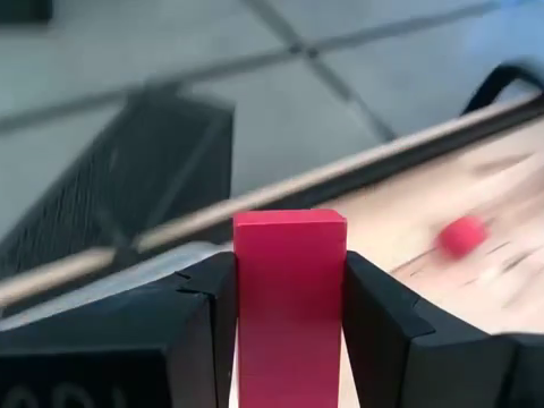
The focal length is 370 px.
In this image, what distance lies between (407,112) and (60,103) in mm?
1665

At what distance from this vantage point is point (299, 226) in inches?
3.84

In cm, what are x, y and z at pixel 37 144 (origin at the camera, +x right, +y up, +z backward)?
(-95.2, 24.3, -143.2)

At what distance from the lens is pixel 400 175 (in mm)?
438

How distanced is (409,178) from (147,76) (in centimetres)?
168.7

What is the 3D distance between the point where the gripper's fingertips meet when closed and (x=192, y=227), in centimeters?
25.3

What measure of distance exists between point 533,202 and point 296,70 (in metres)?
1.745

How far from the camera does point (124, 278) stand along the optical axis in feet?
1.018

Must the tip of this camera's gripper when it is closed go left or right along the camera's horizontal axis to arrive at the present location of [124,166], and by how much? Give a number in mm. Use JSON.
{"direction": "left", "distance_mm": 562}

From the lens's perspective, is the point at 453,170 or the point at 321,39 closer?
the point at 453,170

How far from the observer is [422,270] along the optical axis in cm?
36.7

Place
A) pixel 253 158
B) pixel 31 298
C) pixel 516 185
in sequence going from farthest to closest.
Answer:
pixel 253 158 → pixel 516 185 → pixel 31 298

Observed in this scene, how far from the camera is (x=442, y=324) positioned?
6.5 centimetres

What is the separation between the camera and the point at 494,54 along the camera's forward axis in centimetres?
231.8

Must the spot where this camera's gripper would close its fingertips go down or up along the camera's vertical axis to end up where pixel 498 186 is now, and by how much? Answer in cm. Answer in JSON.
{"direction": "up", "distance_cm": 4.1}

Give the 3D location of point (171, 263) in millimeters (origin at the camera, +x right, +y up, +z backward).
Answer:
(-90, -53, -324)

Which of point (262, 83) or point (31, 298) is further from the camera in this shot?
point (262, 83)

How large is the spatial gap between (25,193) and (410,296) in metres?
1.531

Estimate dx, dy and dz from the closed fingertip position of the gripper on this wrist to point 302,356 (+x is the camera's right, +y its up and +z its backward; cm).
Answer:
(0.5, -2.3, 0.5)

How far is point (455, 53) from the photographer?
227.9cm

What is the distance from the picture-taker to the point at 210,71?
191.3cm

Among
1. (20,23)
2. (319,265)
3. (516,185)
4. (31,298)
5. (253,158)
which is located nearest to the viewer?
(319,265)

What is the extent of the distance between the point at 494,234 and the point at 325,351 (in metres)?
0.372

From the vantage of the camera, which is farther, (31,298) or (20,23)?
(20,23)

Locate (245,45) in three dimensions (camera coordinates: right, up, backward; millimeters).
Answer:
(-154, 900, -2086)

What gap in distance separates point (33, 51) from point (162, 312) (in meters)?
2.260

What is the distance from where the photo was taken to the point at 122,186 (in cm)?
129.4
